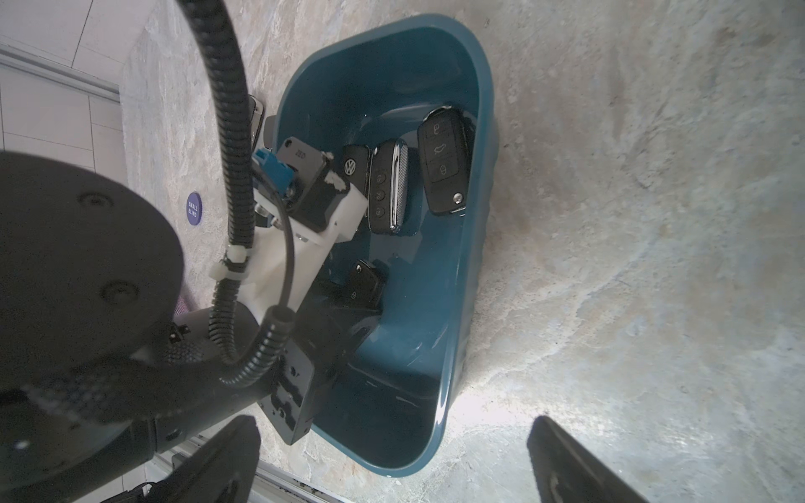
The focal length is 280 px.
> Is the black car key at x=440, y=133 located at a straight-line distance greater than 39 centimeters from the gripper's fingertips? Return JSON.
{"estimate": false}
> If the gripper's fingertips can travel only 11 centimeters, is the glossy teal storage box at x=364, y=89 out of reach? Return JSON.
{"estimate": true}
